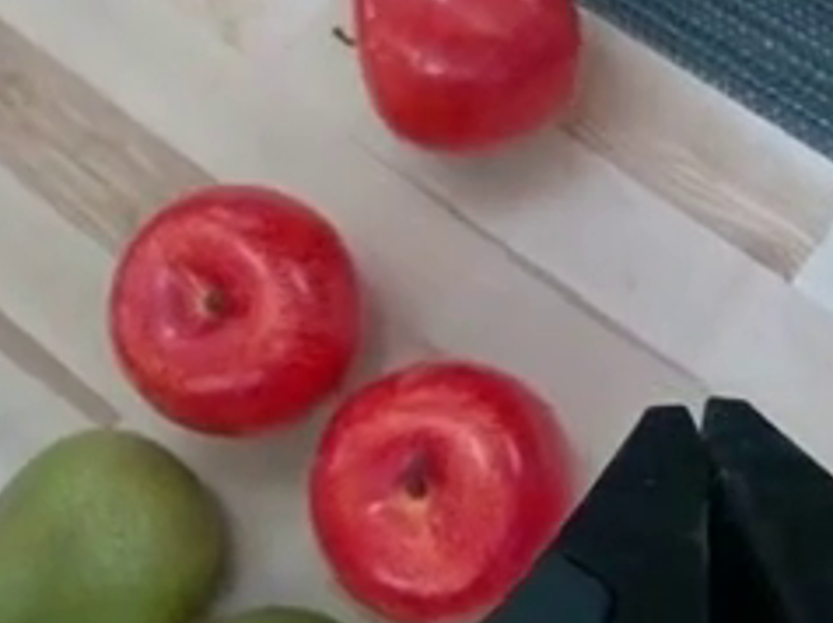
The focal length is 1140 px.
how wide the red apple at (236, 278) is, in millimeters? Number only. 77
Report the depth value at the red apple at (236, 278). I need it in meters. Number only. 0.350
